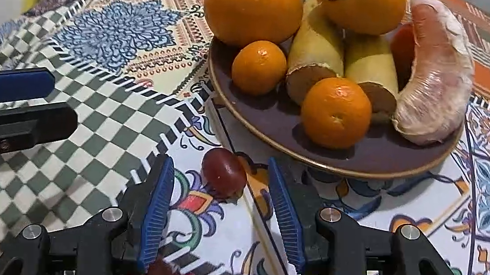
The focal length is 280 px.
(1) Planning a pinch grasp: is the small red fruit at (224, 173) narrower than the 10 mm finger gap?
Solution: No.
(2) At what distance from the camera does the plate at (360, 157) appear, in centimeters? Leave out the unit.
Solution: 13.0
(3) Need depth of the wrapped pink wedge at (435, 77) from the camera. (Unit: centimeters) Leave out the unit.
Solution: 13.0
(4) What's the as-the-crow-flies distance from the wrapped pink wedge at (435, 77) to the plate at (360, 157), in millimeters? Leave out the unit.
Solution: 73
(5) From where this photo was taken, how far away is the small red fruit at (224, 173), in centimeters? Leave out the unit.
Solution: 13.5
